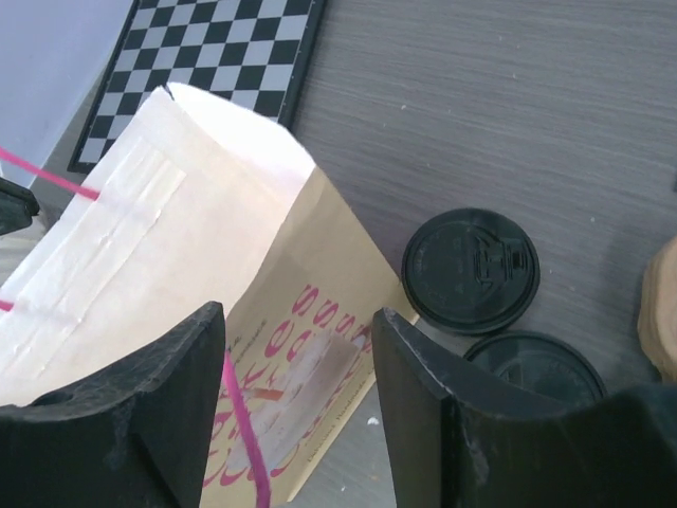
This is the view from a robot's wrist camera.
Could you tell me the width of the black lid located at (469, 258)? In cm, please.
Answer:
About 8.8 cm, judging by the image.
